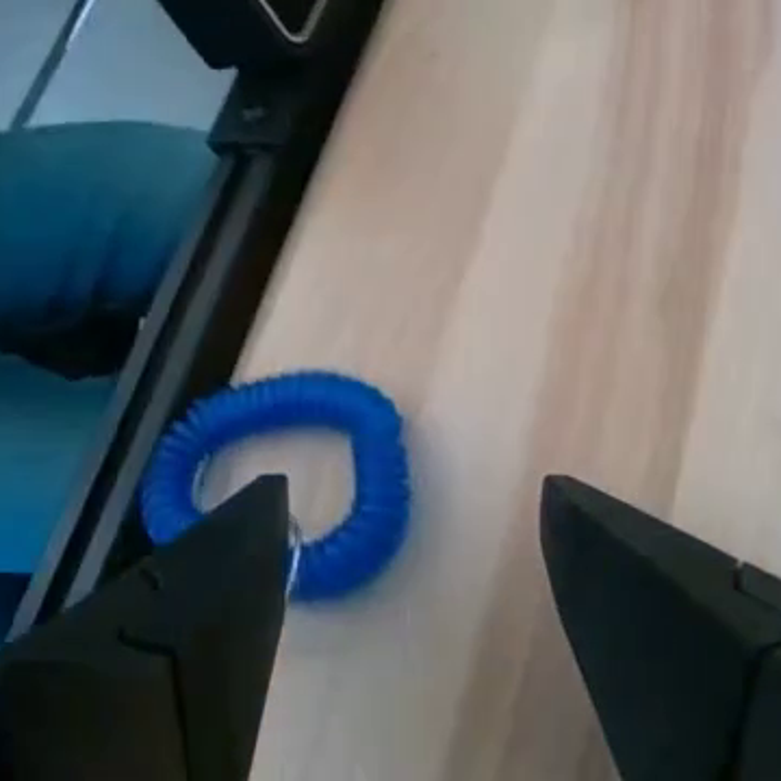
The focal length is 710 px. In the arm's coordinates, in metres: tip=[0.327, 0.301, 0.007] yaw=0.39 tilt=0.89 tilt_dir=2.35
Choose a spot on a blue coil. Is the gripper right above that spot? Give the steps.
Blue coil: pixel (309, 400)
Going straight down, the gripper lands at: (464, 534)
Error right in the image: about -0.028 m
Error up in the image: about 0.028 m
Image right, in the arm's axes = (cos(yaw), sin(yaw)) = (cos(0.39), sin(0.39)) = (0.925, 0.380)
Image up, in the arm's axes = (-sin(yaw), cos(yaw)) = (-0.380, 0.925)
Move = error right * image right + error up * image up = -0.028 * (0.925, 0.380) + 0.028 * (-0.380, 0.925) = (-0.037, 0.015) m
Target = tip + move = (0.327, 0.301) + (-0.037, 0.015) = (0.290, 0.316) m
Length of the move = sqrt((-0.037)^2 + 0.015^2) = 0.040 m
Lined up (within 0.02 m)? 0.040 >= 0.02, so no
